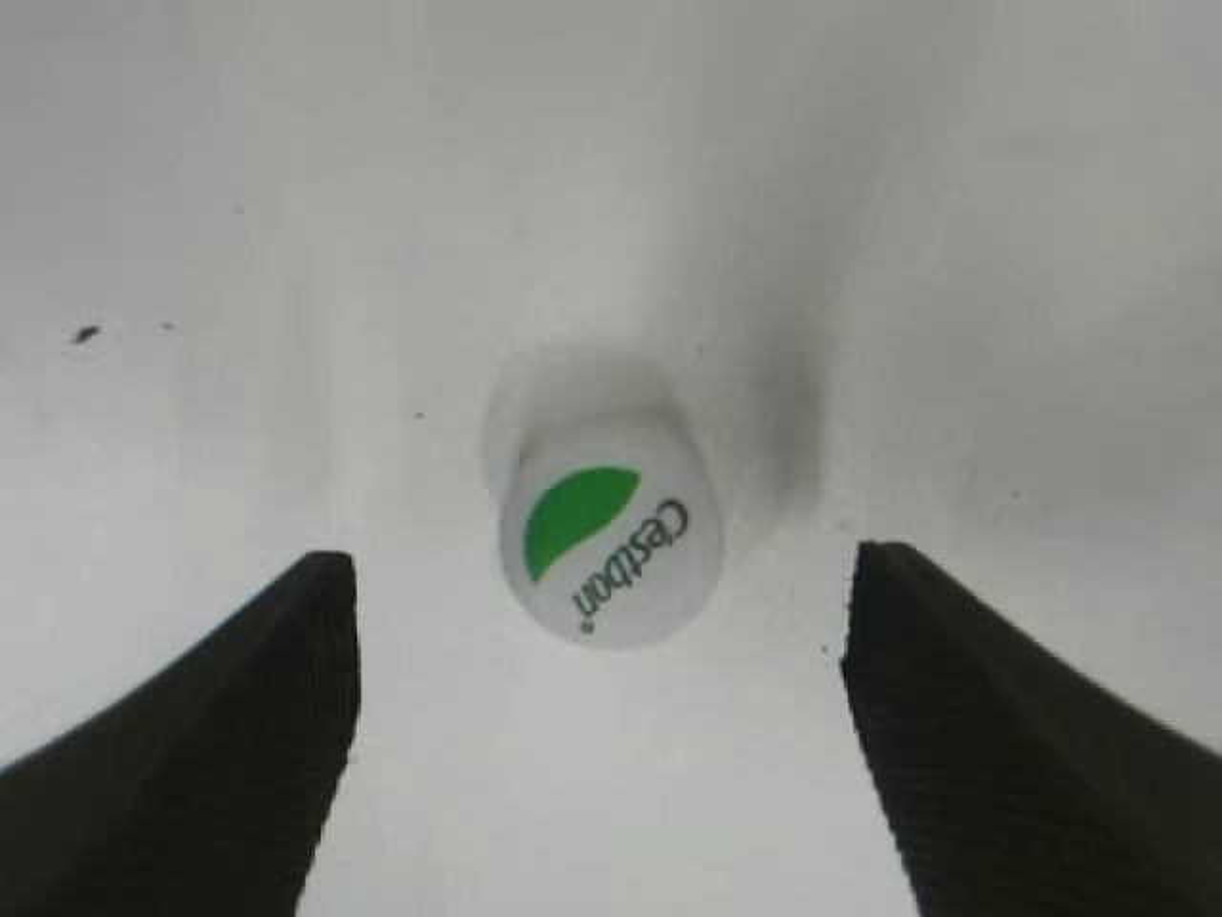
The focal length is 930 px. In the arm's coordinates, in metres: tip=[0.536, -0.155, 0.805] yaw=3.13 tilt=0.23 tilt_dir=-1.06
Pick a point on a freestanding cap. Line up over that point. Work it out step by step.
Freestanding cap: at (610, 543)
Spot straight below the gripper: (609, 609)
Error right in the picture: about 0.000 m
Error up in the picture: about 0.009 m
Picture right, in the arm's axes = (cos(yaw), sin(yaw)) = (cos(3.13), sin(3.13)) = (-1.000, 0.012)
Picture up, in the arm's axes = (-sin(yaw), cos(yaw)) = (-0.012, -1.000)
Move = error right * picture right + error up * picture up = 0.000 * (-1.000, 0.012) + 0.009 * (-0.012, -1.000) = (0.000, -0.009) m
Target = tip + move = (0.536, -0.155) + (0.000, -0.009) = (0.536, -0.164) m
Length of the move = sqrt(0.000^2 + (-0.009)^2) = 0.009 m
Lined up before moving (within 0.02 m)? 0.009 < 0.02, so yes
